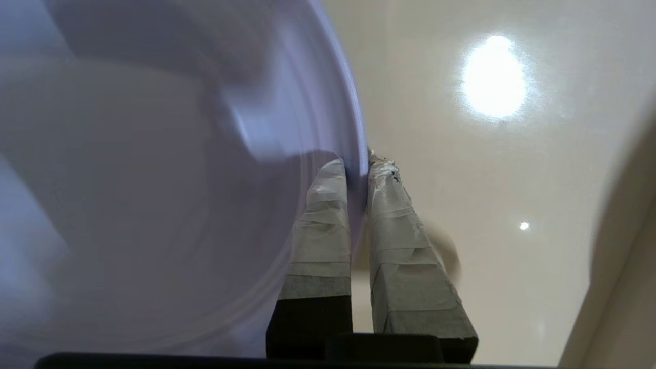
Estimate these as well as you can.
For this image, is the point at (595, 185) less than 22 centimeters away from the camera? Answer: Yes.
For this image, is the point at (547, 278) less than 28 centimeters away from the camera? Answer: Yes.
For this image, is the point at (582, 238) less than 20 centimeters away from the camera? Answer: Yes.
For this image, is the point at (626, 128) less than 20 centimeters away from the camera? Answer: Yes.
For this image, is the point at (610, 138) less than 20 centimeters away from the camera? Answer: Yes.
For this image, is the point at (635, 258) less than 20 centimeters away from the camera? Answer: Yes.
